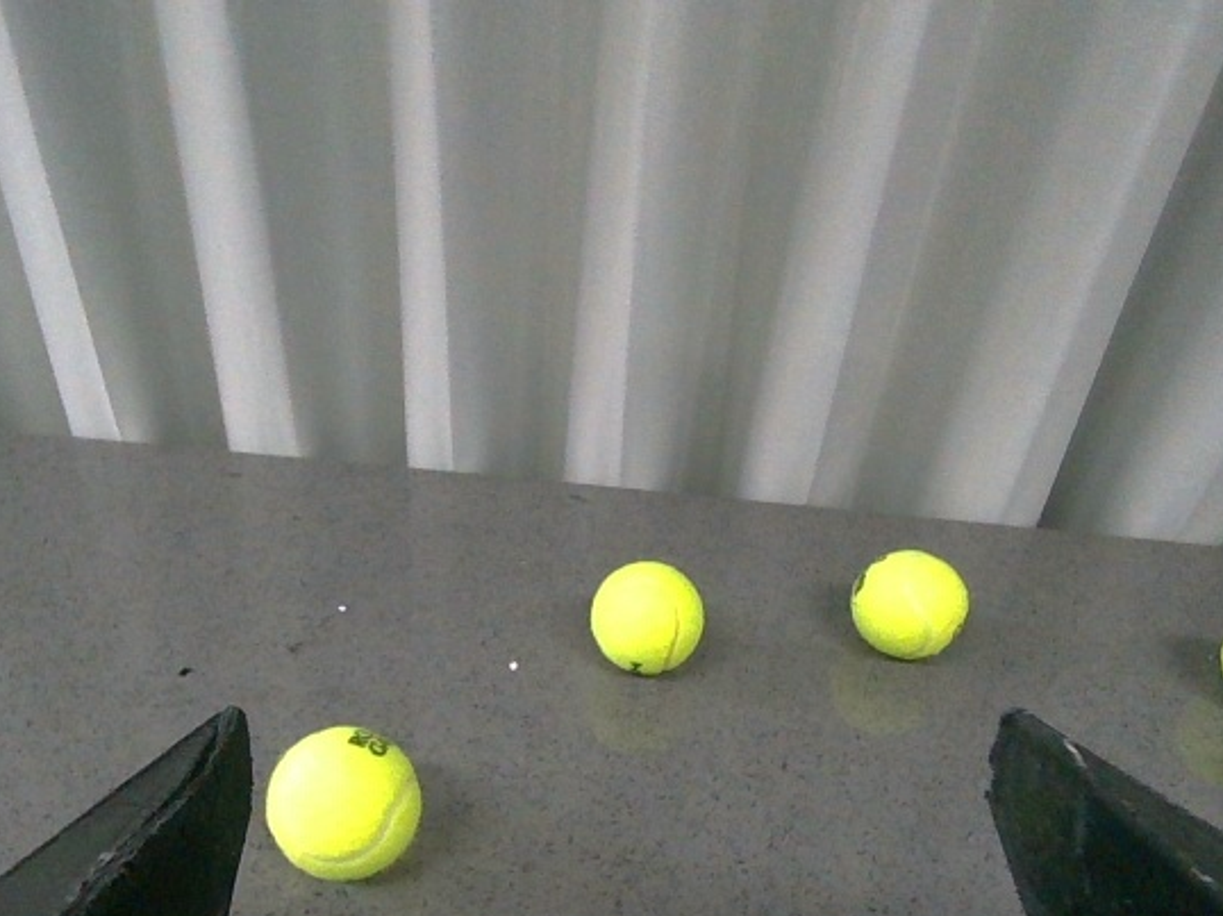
Determine whether the yellow ball is narrower than 10cm. (Y/N)
Y
How far into the scene is the yellow ball, counting from the camera? Give it in centimeters. Round it.
Depth: 37cm.
